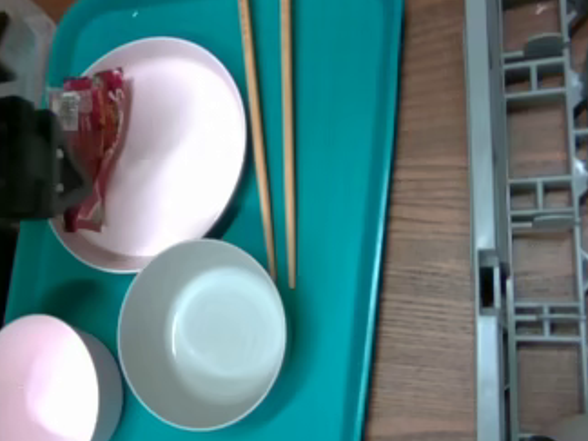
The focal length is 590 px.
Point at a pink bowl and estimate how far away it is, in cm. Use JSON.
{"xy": [46, 392], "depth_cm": 46.7}
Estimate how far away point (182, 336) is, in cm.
42.5
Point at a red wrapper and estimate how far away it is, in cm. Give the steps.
Position in the image: (89, 106)
Opposite edges: (89, 77), (89, 229)
Span in the image = 229 − 77 = 152 px
Actual span ≈ 12.5 cm
Depth = focal length × actual span ÷ span in the image = 590 × 12.5 ÷ 152 = 48.5 cm
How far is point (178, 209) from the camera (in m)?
0.444
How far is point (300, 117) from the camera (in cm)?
42.0
